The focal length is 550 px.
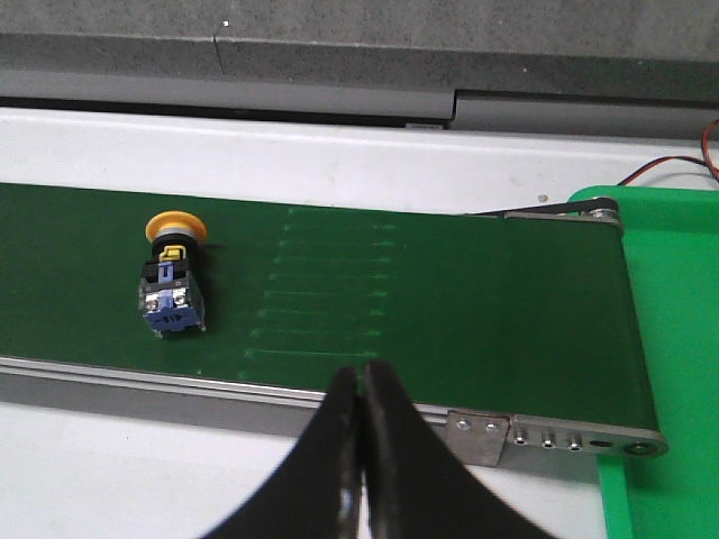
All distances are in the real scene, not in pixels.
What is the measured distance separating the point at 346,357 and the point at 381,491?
0.846ft

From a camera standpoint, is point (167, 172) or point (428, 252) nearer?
point (428, 252)

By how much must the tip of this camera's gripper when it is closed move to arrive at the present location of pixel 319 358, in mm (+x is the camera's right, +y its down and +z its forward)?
(-25, 29, 215)

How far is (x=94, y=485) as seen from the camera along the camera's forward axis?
14.15 inches

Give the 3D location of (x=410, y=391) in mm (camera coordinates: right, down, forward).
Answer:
(31, 77, 314)

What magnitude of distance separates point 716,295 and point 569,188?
5.93 inches

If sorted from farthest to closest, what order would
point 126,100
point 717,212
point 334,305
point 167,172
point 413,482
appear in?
1. point 126,100
2. point 167,172
3. point 717,212
4. point 334,305
5. point 413,482

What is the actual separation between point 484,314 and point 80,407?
288mm

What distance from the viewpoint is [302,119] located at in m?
0.600

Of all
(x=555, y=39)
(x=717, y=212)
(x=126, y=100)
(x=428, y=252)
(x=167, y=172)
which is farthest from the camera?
(x=126, y=100)

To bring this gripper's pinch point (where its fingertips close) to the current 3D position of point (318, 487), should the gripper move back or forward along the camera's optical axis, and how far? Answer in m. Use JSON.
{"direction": "back", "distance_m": 0.046}

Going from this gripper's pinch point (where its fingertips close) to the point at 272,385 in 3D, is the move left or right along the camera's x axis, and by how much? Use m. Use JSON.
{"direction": "left", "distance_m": 0.052}

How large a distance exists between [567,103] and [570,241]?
221mm

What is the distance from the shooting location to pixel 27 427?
1.269 ft

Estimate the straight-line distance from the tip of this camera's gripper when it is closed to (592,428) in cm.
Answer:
22.3

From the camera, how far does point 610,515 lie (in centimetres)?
30.7

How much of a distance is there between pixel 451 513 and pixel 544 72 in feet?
1.638

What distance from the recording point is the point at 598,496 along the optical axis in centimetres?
33.9

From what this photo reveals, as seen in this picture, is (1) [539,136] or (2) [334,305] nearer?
(2) [334,305]

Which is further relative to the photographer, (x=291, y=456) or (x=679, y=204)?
(x=679, y=204)

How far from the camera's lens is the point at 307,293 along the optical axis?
362 millimetres

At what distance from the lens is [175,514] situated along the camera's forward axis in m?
0.347

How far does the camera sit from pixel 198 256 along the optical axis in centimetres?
38.2

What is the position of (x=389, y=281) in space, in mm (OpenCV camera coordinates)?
(22, 16, 365)

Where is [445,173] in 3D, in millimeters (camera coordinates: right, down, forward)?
(86, -80, 534)

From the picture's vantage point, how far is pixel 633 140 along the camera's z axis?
1.811 ft

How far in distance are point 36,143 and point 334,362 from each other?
450 mm
